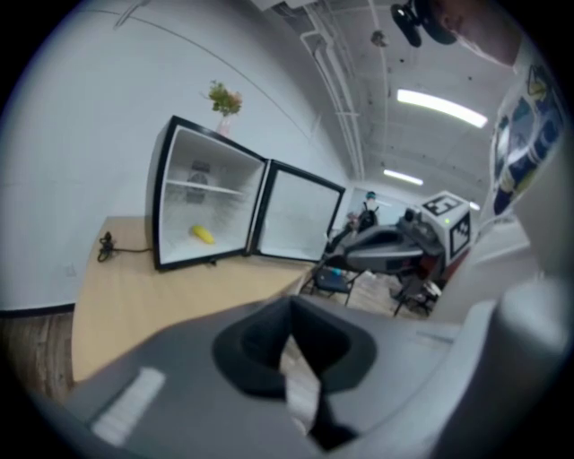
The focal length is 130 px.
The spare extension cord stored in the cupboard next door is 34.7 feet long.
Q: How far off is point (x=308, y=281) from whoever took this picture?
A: 146.0 cm.
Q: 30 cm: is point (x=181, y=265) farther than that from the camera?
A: Yes.
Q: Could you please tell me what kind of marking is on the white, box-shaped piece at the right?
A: Black-and-white square marker patterns
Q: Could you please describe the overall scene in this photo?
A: A small open fridge stands on a light wooden table against a pale wall, with flowers on top and a yellow item inside. Dark gripper parts fill the foreground, and the room beyond has ceiling lights and other equipment.
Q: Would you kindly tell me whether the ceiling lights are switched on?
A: Yes, the ceiling lights are switched on.
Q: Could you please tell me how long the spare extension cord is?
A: The spare extension cord is 34.7 feet long.
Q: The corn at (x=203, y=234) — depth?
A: 54.8 cm.
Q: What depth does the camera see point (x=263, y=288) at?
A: 47.3 cm.
